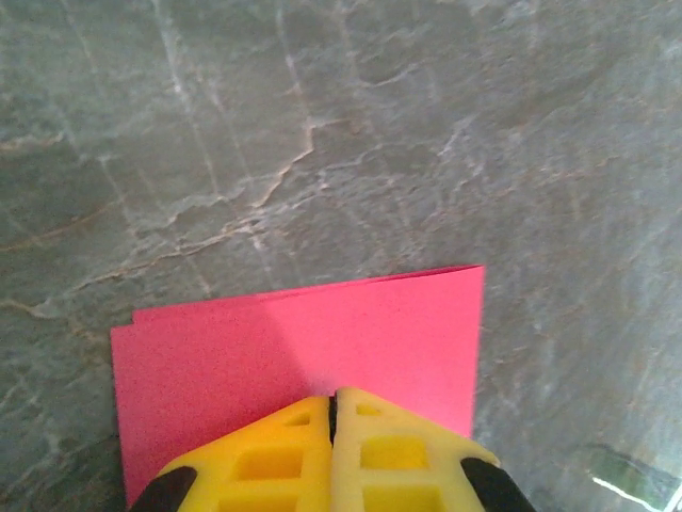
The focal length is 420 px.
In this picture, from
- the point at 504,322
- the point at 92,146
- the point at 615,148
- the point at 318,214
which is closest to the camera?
the point at 92,146

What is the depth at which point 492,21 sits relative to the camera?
111 millimetres

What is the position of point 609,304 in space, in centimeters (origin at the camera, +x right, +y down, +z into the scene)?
(12.9, 2.2, 19.6)

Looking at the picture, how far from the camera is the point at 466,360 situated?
0.404 feet

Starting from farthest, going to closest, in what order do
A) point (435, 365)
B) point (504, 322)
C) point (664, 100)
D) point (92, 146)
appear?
point (664, 100) > point (504, 322) > point (435, 365) > point (92, 146)

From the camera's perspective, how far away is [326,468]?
2.42 inches

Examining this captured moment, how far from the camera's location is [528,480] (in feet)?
0.560

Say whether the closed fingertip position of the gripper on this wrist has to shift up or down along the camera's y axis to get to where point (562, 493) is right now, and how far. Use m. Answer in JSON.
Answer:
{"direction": "down", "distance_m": 0.078}

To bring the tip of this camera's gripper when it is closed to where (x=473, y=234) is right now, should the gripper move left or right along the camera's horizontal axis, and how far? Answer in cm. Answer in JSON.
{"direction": "right", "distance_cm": 3.8}

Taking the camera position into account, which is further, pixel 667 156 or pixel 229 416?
pixel 667 156

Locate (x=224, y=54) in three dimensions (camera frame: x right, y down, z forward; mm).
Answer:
(-19, -34, 69)

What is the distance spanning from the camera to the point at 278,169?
7.9 centimetres

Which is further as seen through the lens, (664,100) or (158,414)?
(664,100)

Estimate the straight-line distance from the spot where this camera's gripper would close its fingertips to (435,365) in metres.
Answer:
0.034

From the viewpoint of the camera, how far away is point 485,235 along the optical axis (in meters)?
0.124

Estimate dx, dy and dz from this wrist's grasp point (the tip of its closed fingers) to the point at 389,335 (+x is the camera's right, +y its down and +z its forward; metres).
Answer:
(0.012, -0.016, 0.008)

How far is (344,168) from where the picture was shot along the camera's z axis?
8.8cm

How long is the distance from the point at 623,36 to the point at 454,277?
128 mm

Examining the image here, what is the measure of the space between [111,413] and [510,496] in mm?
61

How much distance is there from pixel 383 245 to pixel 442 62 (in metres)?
0.047

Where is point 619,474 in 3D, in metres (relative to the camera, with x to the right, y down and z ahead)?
(0.171, 0.131, 0.251)

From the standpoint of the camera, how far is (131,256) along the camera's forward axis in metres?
0.065

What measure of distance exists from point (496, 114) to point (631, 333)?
0.174 metres

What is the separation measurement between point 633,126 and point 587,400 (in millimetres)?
127

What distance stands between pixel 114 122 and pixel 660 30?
0.735 feet

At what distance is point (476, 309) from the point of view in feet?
0.404

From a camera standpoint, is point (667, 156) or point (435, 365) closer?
point (435, 365)
